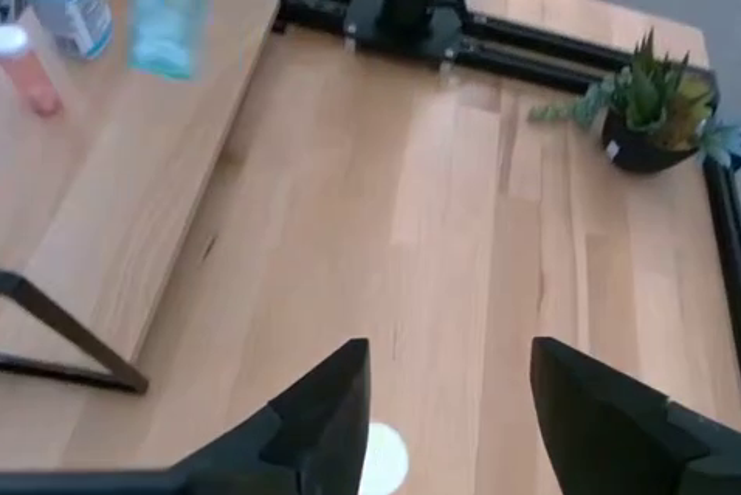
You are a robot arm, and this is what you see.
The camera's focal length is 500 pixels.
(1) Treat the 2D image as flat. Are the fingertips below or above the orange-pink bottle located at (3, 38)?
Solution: In the 2D image, the fingertips are below the orange-pink bottle located at (3, 38).
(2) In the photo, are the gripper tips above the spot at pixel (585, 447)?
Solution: Yes.
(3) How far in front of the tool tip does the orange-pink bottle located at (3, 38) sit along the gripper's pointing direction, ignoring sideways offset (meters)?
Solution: 0.282 m or so.
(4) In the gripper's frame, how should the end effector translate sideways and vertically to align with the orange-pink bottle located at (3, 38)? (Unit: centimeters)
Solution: Shift 29.6 cm to the left and 9.0 cm up.
